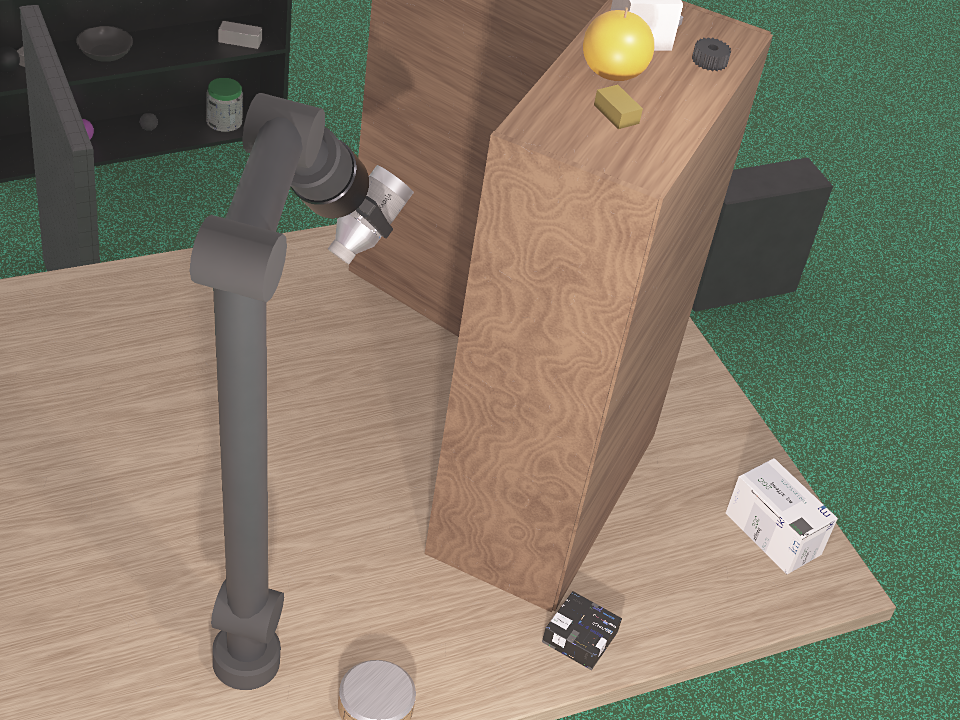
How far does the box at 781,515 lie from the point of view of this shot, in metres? 1.92 metres
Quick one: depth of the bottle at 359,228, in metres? 1.73 metres
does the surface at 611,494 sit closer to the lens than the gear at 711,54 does no
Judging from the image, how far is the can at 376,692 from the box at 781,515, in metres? 0.56 metres
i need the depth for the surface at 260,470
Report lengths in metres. 1.47 metres
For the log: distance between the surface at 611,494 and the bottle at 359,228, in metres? 0.47 metres
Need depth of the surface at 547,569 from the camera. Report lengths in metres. 1.82 metres
